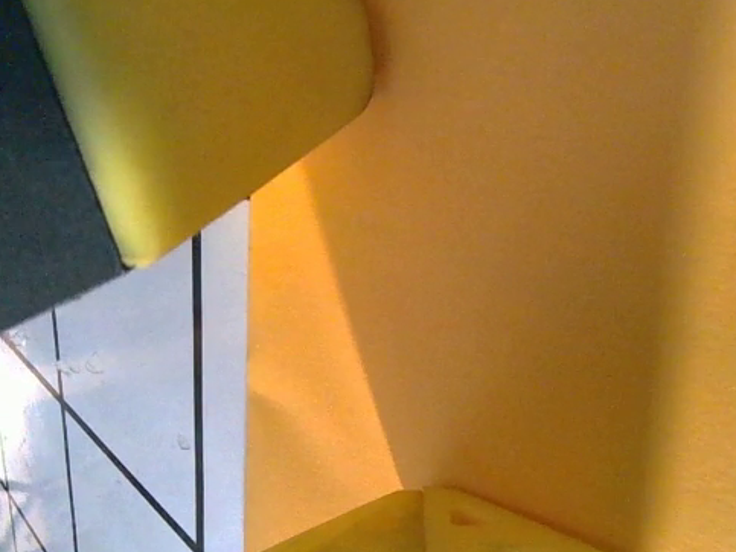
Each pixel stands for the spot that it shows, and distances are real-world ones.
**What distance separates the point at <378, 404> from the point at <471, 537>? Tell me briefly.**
3 cm or so.

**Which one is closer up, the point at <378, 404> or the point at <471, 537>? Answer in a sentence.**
I'd say the point at <471, 537>.

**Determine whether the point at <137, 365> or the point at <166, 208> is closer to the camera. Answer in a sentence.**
The point at <166, 208> is closer.

